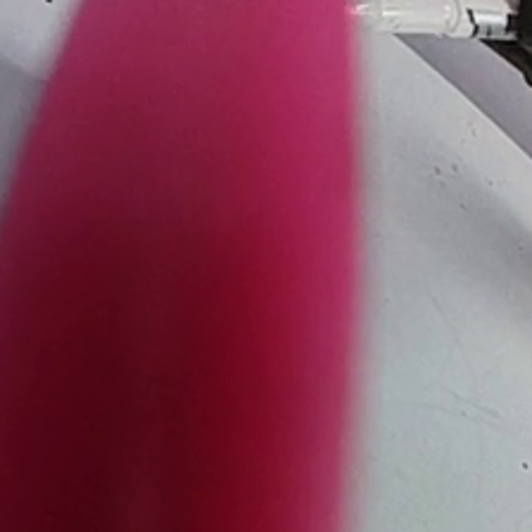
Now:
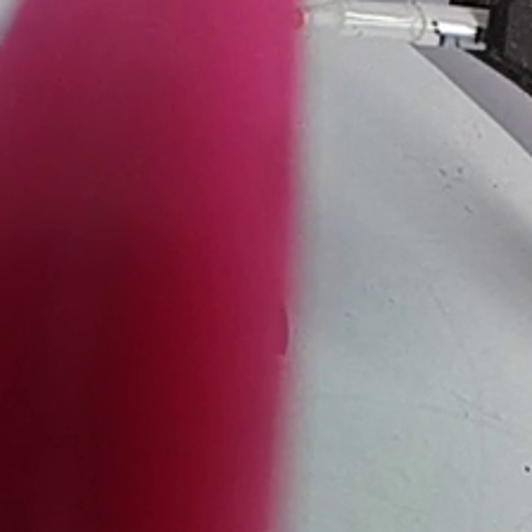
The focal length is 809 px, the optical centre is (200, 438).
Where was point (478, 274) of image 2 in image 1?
[474, 272]
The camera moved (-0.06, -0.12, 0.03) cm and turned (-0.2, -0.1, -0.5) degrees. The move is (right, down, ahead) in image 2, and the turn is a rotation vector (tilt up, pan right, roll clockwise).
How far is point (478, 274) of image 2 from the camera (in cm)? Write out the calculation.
In image 1: (474, 272)
Lens distortion: too large to triangulate
Depth ≈ 52.8 cm
